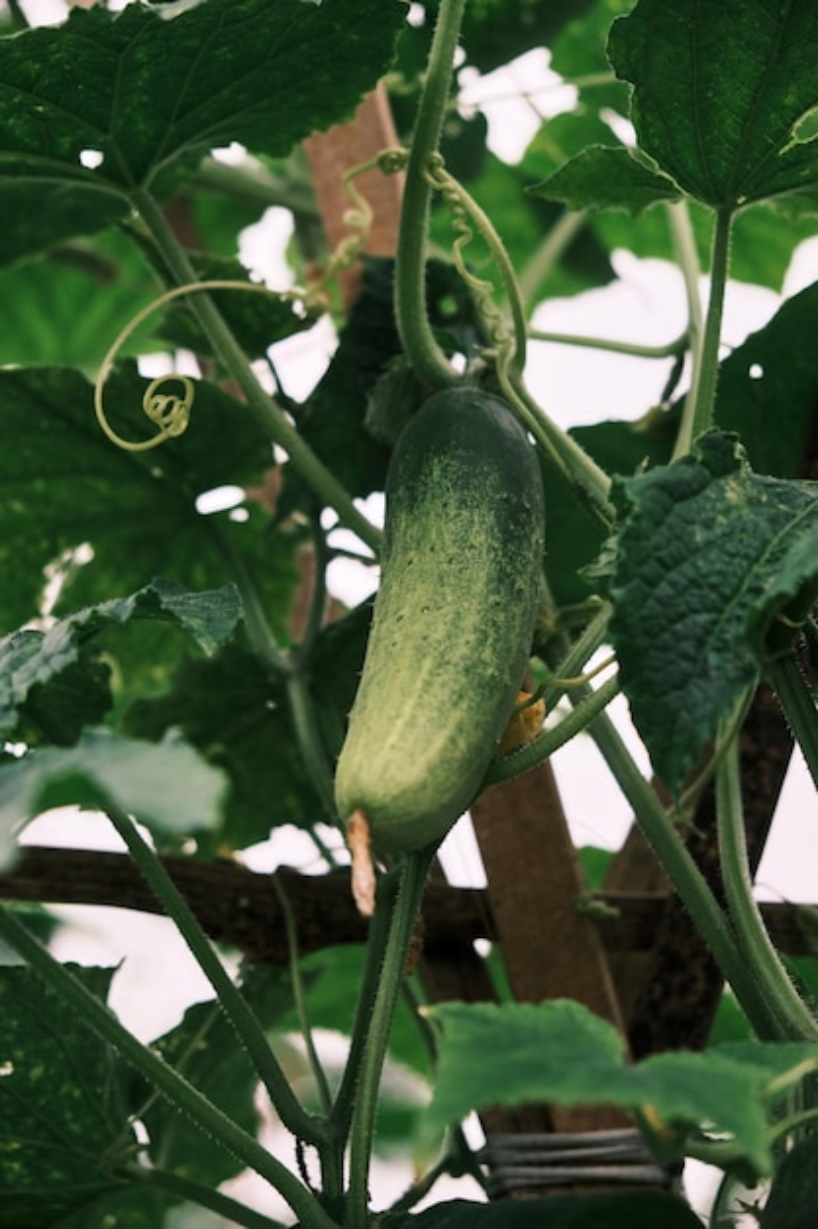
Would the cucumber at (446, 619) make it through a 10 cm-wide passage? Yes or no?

Yes.

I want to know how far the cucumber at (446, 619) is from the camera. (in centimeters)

Approx. 81.7 cm.

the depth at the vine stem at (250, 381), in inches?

Approx. 37.5 in.

